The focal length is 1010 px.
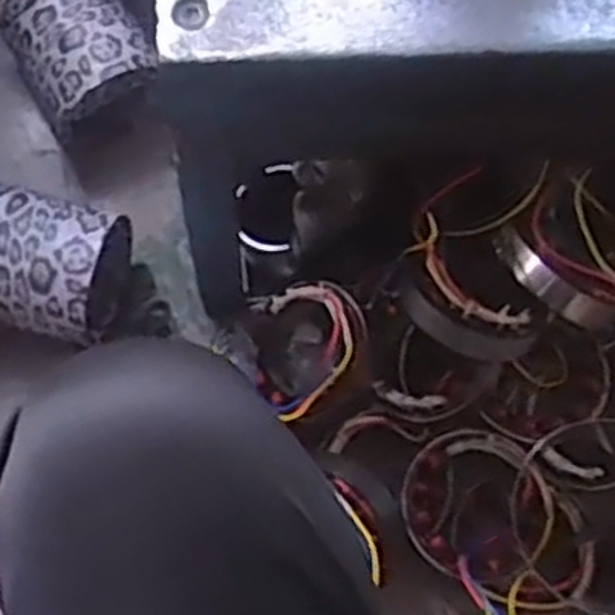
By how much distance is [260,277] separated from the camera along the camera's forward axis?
36.48 inches

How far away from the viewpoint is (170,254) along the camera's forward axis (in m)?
0.991

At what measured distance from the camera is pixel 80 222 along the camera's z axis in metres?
0.865

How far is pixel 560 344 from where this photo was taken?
0.888 m

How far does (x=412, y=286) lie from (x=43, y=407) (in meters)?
0.412

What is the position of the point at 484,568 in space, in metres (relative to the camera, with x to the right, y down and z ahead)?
(0.138, 0.203, 0.828)

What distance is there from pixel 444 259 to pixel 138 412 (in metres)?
0.439

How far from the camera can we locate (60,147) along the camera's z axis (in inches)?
40.18

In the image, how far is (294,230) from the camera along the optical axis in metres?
0.870

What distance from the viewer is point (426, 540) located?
2.742 ft

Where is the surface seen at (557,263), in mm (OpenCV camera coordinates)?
(196, -36, 812)

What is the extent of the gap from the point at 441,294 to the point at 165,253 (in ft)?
1.029

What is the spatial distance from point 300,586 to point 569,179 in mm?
521

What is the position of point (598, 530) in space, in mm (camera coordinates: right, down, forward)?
(240, 182, 874)

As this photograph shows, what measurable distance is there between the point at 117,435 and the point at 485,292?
47.3 centimetres

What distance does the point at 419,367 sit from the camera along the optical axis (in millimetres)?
892

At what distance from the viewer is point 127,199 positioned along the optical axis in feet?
3.330
